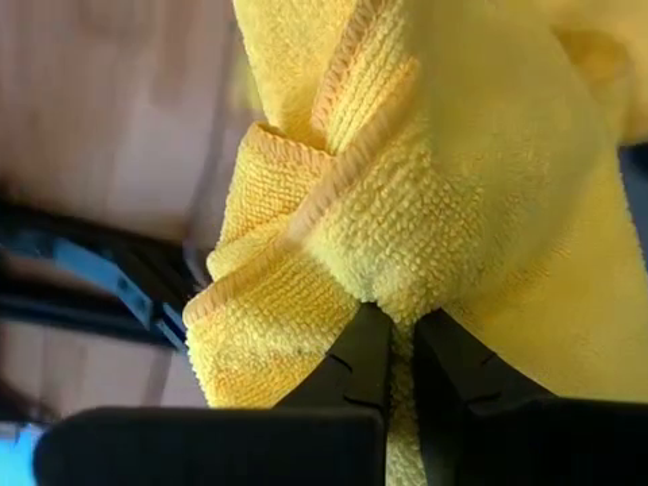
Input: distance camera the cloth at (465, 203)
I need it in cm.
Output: 9.5
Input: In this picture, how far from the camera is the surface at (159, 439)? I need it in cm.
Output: 3.7
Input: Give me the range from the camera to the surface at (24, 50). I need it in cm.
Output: 24.2
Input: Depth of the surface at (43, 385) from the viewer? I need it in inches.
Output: 13.4
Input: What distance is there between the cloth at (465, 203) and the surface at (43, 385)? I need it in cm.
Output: 36.3
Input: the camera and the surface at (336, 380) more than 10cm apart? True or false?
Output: false
